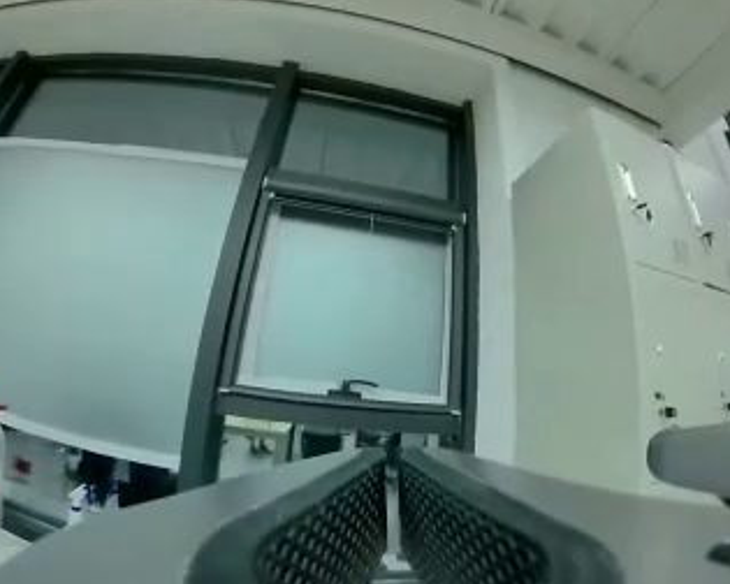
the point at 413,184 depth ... 160.9 centimeters
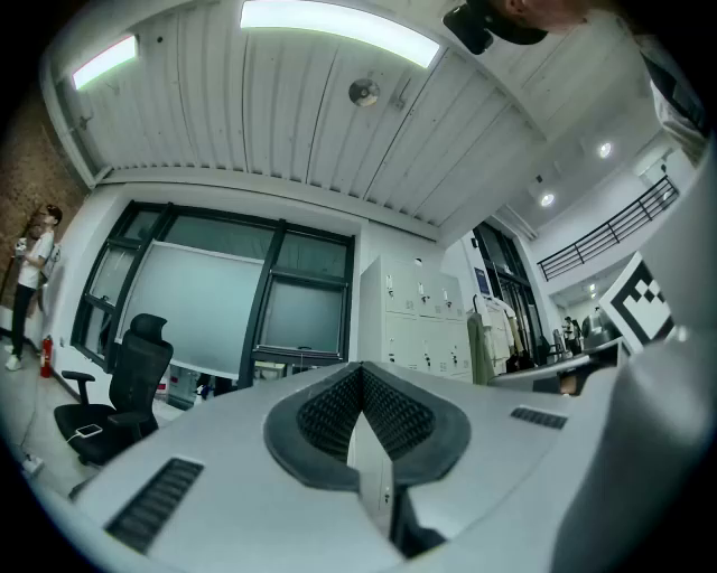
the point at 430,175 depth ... 165.5 centimeters
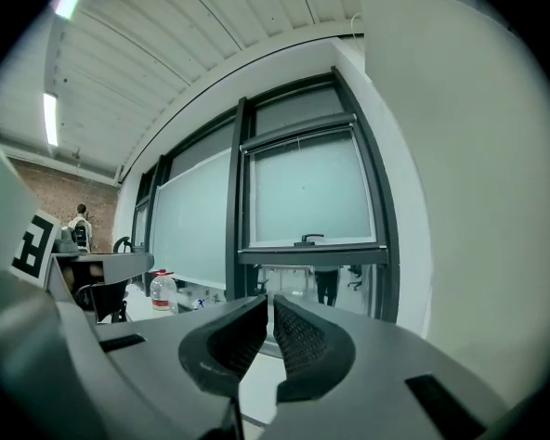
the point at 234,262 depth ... 83.7 centimeters
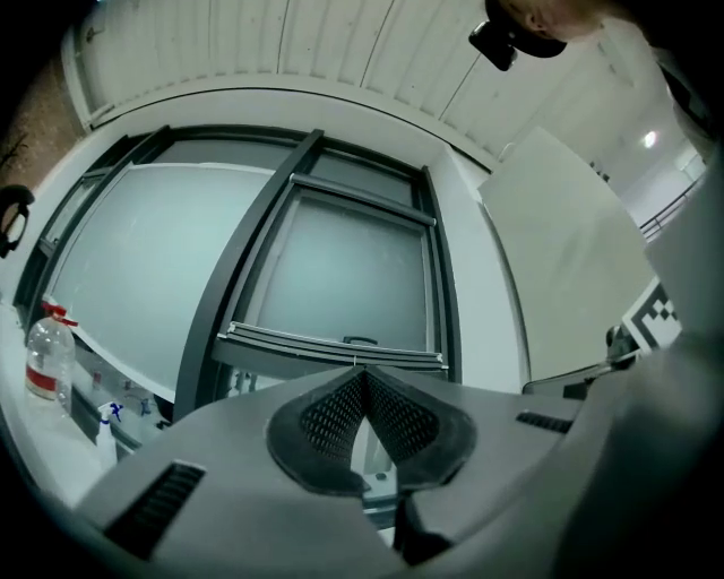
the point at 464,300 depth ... 67.7 centimeters
